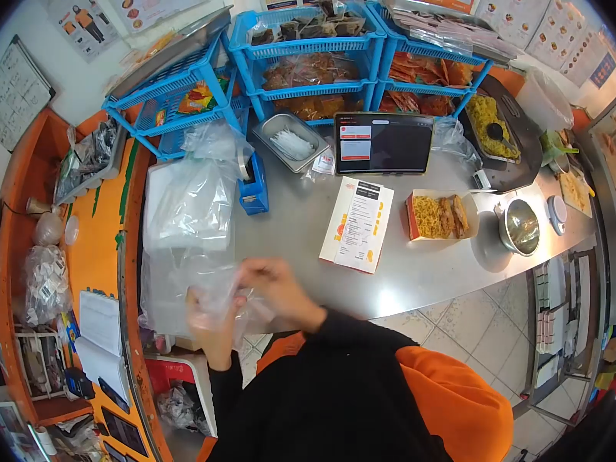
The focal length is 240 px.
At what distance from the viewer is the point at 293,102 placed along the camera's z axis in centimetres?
61.9

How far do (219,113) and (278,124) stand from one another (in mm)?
175

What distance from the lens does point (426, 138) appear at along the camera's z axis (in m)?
0.521

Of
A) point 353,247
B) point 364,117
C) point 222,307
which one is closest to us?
point 222,307

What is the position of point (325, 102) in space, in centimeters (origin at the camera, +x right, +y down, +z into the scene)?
(5.2, -37.9, 62.3)

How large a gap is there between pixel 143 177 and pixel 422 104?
3.265ft

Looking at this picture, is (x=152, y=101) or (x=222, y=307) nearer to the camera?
(x=222, y=307)

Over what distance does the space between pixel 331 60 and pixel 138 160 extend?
28.75 inches

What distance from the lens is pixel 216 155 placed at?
540 millimetres

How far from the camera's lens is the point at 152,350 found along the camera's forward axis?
88.6 centimetres

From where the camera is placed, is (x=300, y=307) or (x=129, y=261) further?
(x=129, y=261)

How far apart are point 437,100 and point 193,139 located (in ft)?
2.447

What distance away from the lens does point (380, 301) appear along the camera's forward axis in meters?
0.561

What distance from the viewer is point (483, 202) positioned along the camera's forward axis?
1.802 ft

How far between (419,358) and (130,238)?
0.844 m

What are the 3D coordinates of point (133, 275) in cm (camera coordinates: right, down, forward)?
(-58.7, 14.8, 62.9)

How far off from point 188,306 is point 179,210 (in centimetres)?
33.2

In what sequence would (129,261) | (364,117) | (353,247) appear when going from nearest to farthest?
(353,247), (364,117), (129,261)

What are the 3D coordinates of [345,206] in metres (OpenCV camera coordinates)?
(0.072, -0.046, 0.445)

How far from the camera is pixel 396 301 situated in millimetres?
551

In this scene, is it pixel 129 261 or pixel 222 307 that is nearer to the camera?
pixel 222 307

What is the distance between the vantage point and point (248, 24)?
15.19 inches

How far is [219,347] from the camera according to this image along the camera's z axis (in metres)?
0.287
